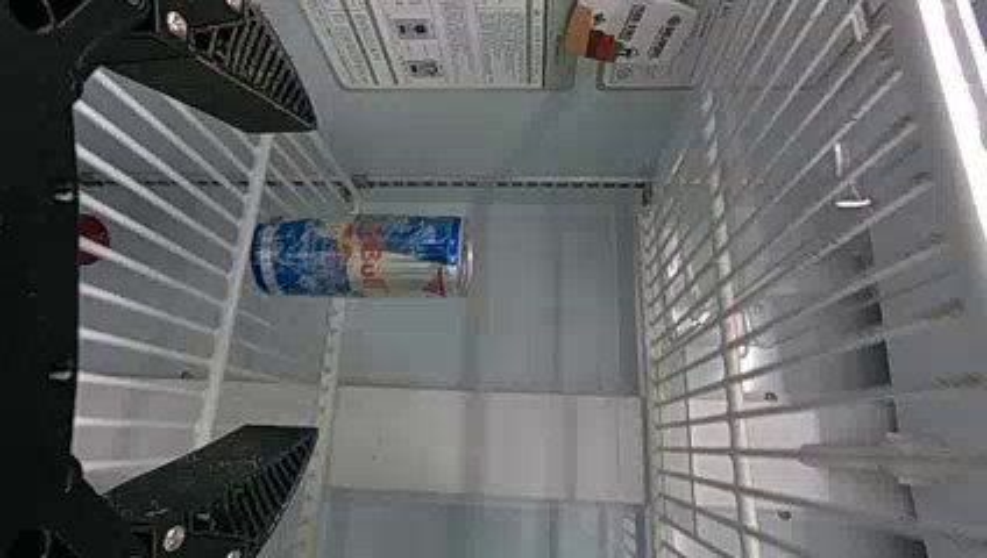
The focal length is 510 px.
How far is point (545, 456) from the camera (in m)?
0.416
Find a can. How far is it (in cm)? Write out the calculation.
Pixel: (385, 256)
Opposite edges: (252, 255), (471, 255)
Apparent span = 471 - 252 = 219 px
Real span: about 13.4 cm
Depth = focal length * real span / apparent span = 510 * 13.4 / 219 = 31.2 cm
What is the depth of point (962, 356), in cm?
34.5
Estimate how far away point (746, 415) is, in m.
0.234
